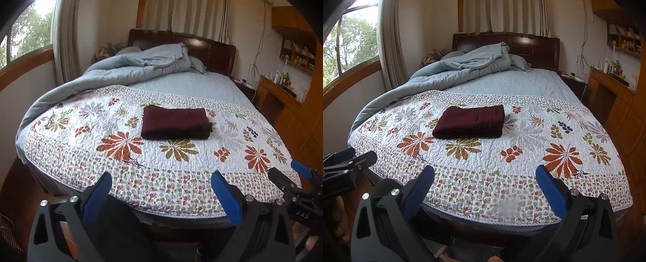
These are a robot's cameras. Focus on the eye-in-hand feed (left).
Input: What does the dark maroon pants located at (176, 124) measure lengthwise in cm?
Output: 30.4 centimetres.
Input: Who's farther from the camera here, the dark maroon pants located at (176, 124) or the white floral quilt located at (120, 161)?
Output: The dark maroon pants.
